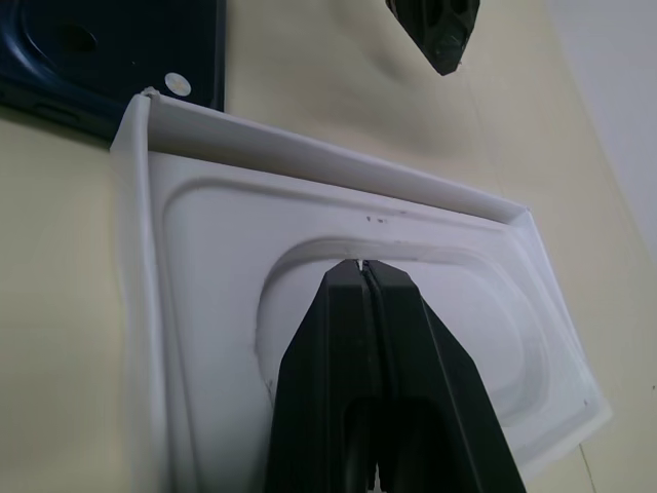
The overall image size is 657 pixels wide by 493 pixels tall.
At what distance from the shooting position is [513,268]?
6.55 inches

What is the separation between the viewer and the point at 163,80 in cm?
9.9

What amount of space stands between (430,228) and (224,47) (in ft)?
0.289

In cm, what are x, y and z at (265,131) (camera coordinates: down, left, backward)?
(-2.9, 1.5, -10.3)

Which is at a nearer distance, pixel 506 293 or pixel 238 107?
pixel 238 107

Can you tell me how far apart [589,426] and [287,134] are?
0.475 feet

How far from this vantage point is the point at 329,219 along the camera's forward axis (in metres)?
0.112

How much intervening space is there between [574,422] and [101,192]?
16.3cm

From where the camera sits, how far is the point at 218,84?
0.110 meters

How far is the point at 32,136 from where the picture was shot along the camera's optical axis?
8.0cm

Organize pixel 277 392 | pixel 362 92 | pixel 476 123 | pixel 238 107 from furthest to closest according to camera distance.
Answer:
1. pixel 476 123
2. pixel 362 92
3. pixel 238 107
4. pixel 277 392

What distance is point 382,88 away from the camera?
0.168 metres

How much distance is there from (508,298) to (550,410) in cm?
4.2

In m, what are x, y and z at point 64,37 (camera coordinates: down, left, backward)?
(-0.045, 0.056, -0.087)

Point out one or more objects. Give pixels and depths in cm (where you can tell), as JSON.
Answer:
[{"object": "phone", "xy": [114, 51], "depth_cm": 9.3}, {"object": "table", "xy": [307, 82]}, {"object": "white insert", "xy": [215, 309], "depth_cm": 7.9}]

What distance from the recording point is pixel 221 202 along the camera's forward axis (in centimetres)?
9.2

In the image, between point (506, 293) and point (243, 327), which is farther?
point (506, 293)

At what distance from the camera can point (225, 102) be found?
11.1cm
